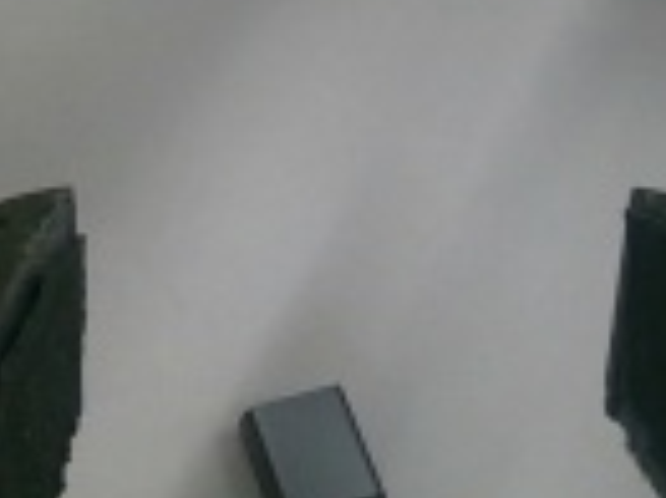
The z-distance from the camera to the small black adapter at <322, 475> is 15 cm.
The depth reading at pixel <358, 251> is 18 cm.
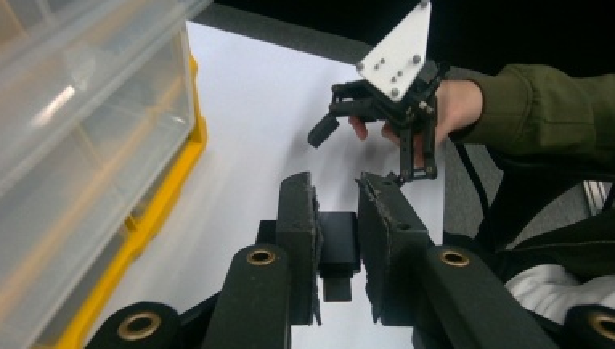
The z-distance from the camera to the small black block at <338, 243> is 9 cm.
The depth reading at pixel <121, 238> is 31 cm.
